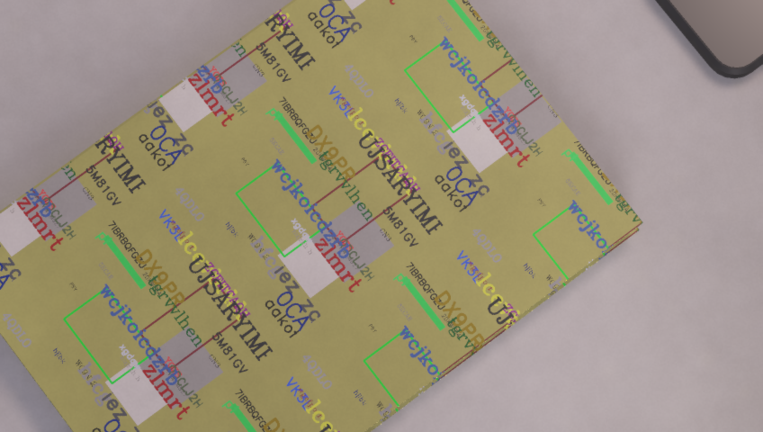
Checking: how far is point 550,367 from point 417,235? Give it in centimeters. about 6.2 cm
How much is the distance from point 515,252 to point 759,358? Give it in centimeters. about 8.9 cm
Quick one: depth of point 759,358? Give it in centimeters. about 98.9 cm
Can you tell how far point 515,252 is from the camera? Give it in centimeters. about 98.3 cm
